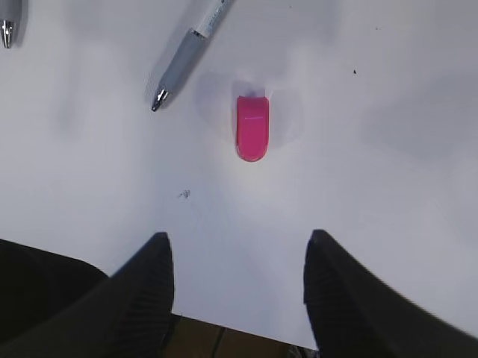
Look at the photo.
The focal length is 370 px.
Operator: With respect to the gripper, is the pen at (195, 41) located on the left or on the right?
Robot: left
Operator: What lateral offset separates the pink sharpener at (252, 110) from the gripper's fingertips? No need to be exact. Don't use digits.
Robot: right one centimetre
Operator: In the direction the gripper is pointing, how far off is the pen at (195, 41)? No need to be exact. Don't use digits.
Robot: thirteen centimetres
